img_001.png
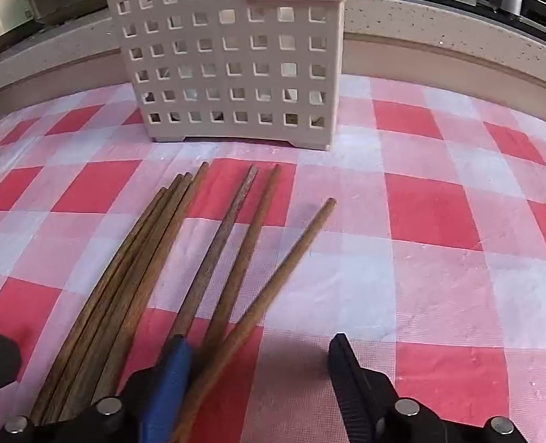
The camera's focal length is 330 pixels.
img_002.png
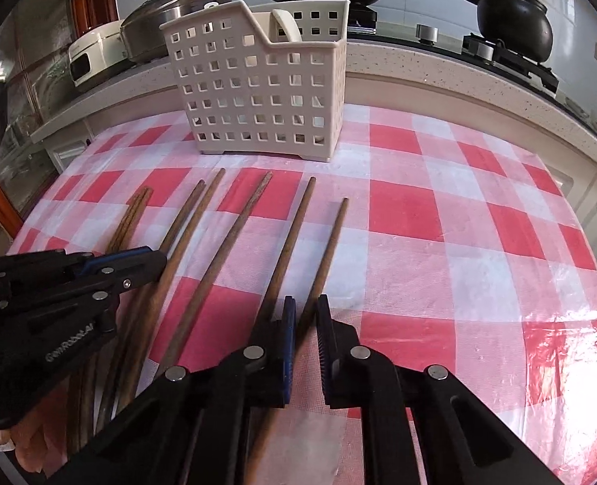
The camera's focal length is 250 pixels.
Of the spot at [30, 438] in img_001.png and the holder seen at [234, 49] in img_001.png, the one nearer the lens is the spot at [30, 438] in img_001.png.
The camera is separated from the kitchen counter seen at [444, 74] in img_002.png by 21.1cm.
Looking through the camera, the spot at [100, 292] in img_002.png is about 7.9cm away.
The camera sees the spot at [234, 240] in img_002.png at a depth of 16.4cm.
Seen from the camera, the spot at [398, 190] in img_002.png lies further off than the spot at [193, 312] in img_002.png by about 5.8cm.
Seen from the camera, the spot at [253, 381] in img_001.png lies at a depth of 11.8cm.
